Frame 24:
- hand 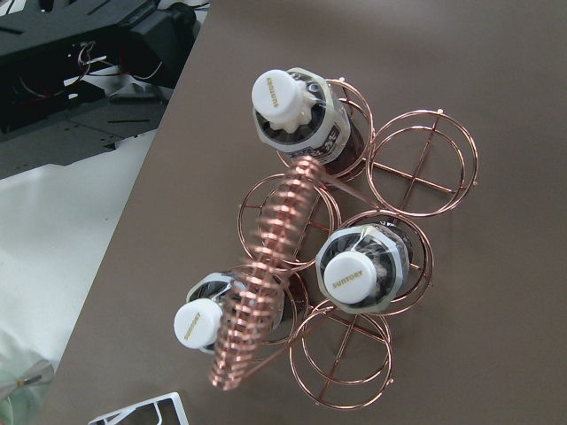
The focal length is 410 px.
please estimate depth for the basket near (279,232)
Roughly 12.2 inches
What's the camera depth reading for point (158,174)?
Roughly 21.0 inches
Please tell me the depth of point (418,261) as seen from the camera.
Roughly 17.6 inches
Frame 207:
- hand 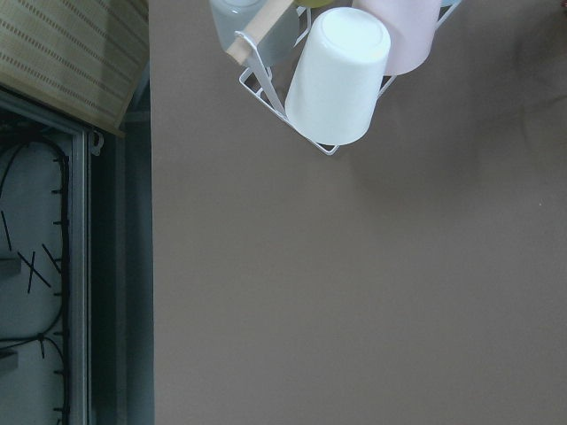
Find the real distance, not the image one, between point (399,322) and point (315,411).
Roughly 5.2 inches
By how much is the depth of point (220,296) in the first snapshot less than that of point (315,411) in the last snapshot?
4.0 inches
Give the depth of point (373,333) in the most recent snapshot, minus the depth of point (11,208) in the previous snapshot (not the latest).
-10.9 inches
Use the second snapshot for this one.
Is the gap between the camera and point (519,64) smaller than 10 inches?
No
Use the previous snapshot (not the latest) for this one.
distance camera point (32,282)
Roughly 27.5 inches
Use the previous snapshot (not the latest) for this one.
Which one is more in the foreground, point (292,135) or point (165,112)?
Point (292,135)
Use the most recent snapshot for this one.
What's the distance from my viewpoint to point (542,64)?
Roughly 17.0 inches
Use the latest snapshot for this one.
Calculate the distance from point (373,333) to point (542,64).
Roughly 13.3 inches
